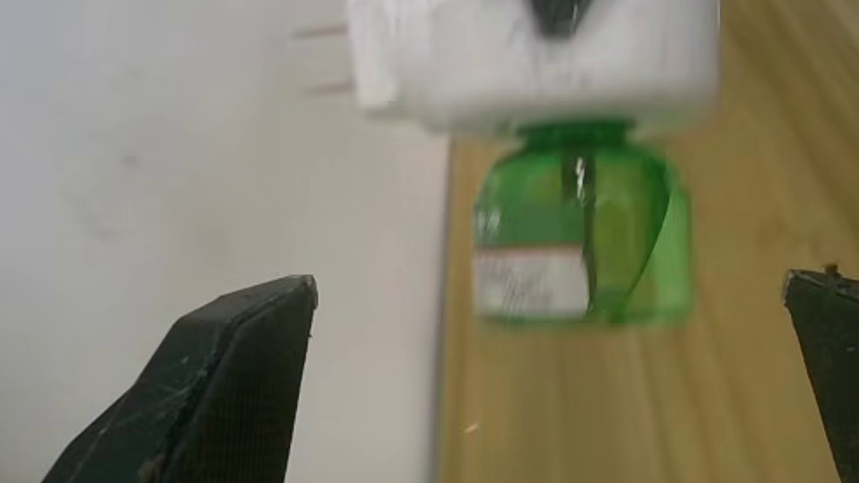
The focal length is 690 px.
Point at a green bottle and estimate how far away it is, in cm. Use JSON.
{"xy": [581, 212], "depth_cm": 11.1}
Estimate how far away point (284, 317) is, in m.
0.089
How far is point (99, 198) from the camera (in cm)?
21.1
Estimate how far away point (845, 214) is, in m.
0.282
